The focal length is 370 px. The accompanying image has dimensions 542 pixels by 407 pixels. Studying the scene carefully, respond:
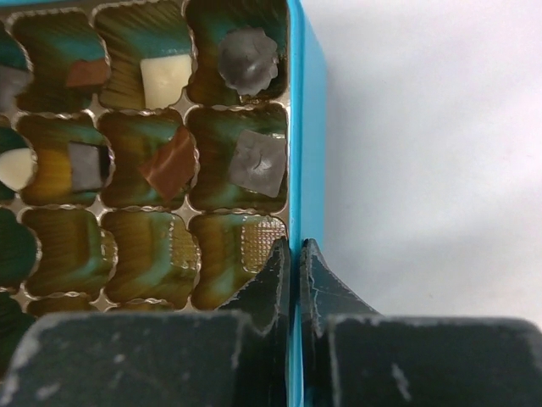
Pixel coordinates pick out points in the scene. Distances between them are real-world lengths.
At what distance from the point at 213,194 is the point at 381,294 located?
11.5 cm

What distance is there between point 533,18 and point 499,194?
0.326ft

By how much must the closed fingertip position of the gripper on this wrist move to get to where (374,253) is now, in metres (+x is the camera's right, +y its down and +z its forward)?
(0.051, 0.012, 0.063)

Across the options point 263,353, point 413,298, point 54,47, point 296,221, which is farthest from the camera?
point 413,298

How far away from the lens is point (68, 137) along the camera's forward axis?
20.0 cm

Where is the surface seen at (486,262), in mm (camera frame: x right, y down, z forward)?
(127, 35, 204)

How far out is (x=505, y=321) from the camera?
3.2 cm

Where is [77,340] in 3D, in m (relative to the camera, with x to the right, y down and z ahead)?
(-0.017, 0.012, 0.034)

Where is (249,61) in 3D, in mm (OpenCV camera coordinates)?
(-10, -65, 170)

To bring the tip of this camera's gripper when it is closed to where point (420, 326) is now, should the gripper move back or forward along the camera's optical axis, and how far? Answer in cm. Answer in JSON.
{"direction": "back", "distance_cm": 11.7}

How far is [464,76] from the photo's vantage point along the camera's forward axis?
0.198 meters

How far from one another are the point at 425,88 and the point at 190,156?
0.135m

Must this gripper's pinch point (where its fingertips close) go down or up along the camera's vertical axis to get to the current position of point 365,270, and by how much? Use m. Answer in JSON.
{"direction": "down", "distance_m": 0.023}

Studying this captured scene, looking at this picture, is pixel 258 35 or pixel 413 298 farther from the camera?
pixel 413 298

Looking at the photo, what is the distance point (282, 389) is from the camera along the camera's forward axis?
0.204ft

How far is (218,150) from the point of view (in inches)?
7.21

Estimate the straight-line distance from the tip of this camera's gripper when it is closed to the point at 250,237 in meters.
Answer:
0.044

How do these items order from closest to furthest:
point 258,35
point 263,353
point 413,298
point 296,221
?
1. point 263,353
2. point 296,221
3. point 258,35
4. point 413,298

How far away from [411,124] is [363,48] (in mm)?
51

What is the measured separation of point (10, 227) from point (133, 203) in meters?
0.069

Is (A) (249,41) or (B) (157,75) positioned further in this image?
(B) (157,75)

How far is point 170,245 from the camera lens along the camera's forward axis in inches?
8.09

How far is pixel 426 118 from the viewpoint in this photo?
0.202 m

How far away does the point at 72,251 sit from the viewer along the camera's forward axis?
205 mm

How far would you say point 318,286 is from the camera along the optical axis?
0.093 m

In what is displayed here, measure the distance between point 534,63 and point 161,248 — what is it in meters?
0.231
